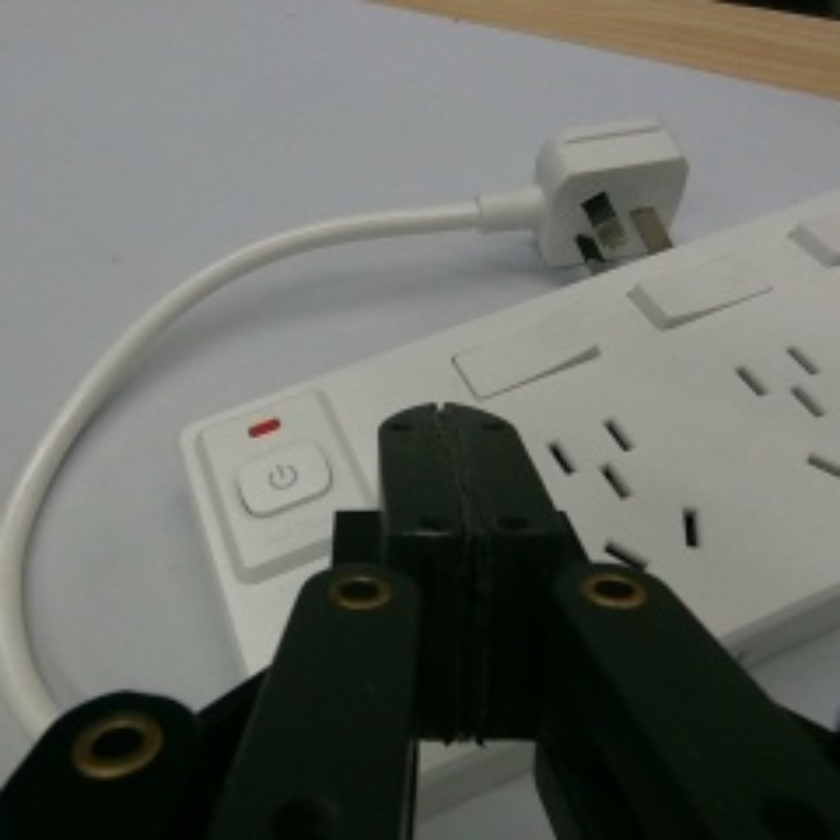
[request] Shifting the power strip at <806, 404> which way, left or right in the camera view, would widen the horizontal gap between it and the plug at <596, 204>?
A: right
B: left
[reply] A
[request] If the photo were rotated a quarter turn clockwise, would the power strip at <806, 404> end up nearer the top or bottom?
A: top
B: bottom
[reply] B
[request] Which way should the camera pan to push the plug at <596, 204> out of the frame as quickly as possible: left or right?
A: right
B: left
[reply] B
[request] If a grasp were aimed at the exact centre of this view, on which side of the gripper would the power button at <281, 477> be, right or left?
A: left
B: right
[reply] A
